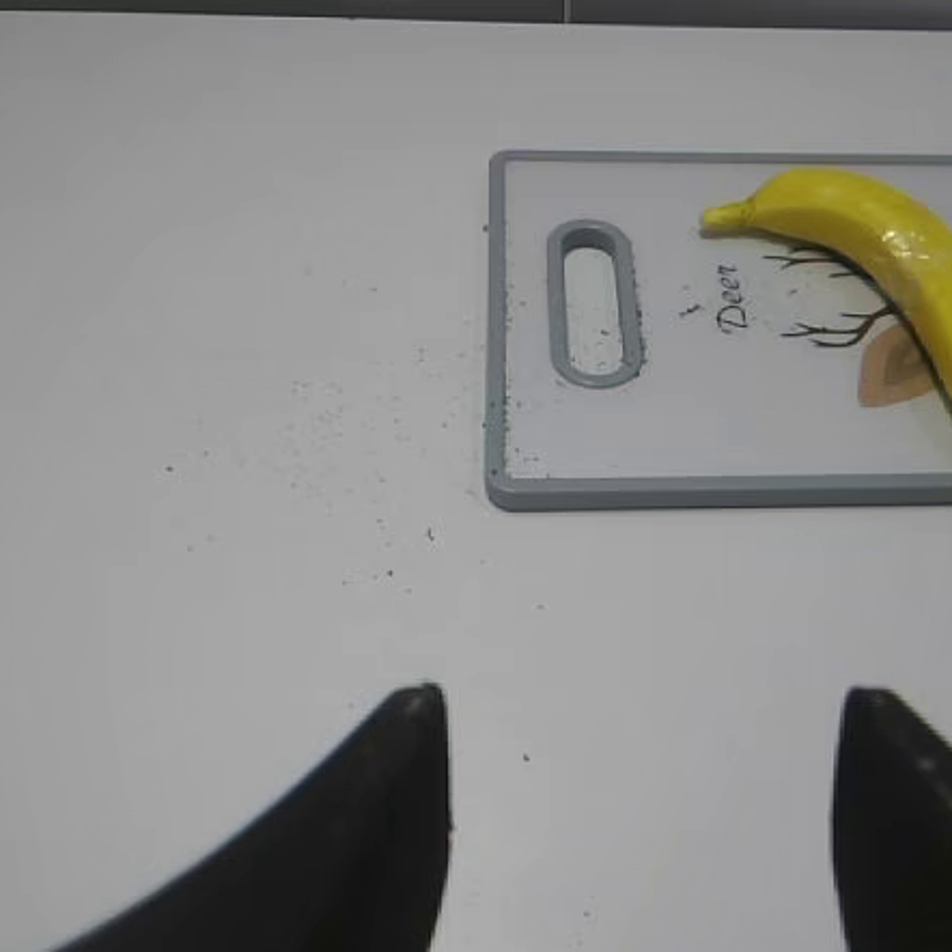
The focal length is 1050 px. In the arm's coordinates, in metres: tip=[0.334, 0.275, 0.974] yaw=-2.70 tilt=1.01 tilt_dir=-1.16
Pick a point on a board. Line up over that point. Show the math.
Board: at (554, 466)
Where the gripper would land: below the picture
Error right in the picture ≈ -0.020 m
Error up in the picture ≈ 0.214 m
Picture right, in the arm's axes = (cos(yaw), sin(yaw)) = (cos(-2.70), sin(-2.70)) = (-0.904, -0.427)
Picture up, in the arm's axes = (-sin(yaw), cos(yaw)) = (0.427, -0.904)
Move = error right × picture right + error up × picture up = -0.020 × (-0.904, -0.427) + 0.214 × (0.427, -0.904) = (0.109, -0.185) m
Target = tip + move = (0.334, 0.275) + (0.109, -0.185) = (0.443, 0.090) m
Length of the move = √(0.109² + (-0.185)²) = 0.215 m
Already lined up (within 0.02 m)? 0.215 ≥ 0.02, so no
